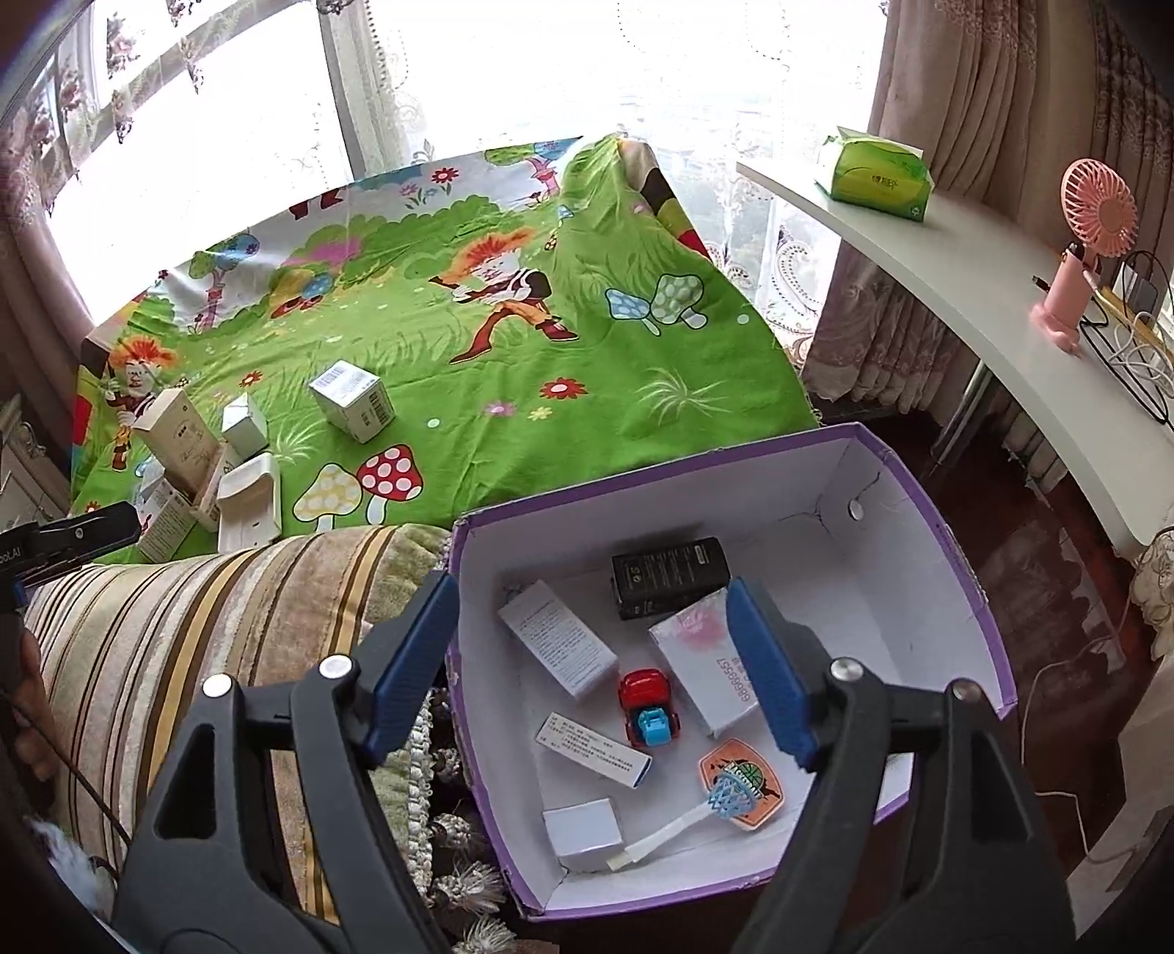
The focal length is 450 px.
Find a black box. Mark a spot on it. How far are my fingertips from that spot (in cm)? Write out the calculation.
Where the fingertips would meet: pixel (598, 580), depth ≈ 12.9 cm
Black box: pixel (670, 577), depth ≈ 31.2 cm
Ahead = object depth − fingertip depth = 31.2 − 12.9 = 18.3 cm
Right of the fingertips ≈ 5.3 cm
Down from the fingertips ≈ 5.0 cm
Straight-line distance = √(ahead² + right² + down²) = √(18.3² + 5.3² + 5.0²) = 19.7 cm
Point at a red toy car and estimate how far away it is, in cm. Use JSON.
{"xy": [650, 709], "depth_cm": 25.9}
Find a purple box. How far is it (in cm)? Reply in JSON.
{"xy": [947, 558], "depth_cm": 22.7}
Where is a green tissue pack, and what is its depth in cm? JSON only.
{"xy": [877, 177], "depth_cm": 37.0}
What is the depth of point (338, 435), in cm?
34.2
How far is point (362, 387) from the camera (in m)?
0.319
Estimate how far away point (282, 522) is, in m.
0.285
